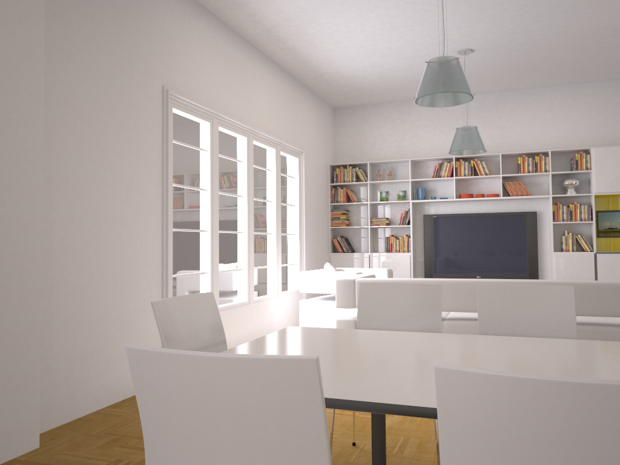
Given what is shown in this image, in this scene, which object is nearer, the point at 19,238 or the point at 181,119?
the point at 19,238

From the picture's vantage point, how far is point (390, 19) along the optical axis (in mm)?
5620

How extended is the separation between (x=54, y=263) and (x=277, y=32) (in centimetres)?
364

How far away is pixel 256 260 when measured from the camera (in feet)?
20.8

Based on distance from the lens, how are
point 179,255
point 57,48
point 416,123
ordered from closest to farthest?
point 57,48 → point 179,255 → point 416,123

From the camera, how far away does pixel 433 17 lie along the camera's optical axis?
558 cm

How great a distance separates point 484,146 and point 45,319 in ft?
16.4

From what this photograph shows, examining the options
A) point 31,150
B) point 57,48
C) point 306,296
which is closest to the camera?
point 31,150

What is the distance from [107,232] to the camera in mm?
3920

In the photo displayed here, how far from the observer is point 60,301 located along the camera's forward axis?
11.5ft

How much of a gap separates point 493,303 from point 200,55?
3.70 m

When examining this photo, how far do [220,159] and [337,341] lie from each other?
3591 millimetres

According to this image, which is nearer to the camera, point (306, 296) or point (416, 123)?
point (306, 296)

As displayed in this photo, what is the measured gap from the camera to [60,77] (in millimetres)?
3546

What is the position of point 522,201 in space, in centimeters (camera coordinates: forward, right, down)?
(807, 319, -30)

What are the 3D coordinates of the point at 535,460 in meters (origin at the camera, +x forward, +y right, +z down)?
(0.95, 0.40, 0.42)

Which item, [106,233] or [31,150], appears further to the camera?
[106,233]

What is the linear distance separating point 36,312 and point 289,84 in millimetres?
5041

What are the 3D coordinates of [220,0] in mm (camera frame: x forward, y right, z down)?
(5154, -857, -2116)

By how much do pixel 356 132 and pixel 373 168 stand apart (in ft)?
2.34

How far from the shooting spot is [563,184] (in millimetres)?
7700

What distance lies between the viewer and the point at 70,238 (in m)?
3.59

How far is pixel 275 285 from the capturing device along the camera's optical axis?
677 centimetres
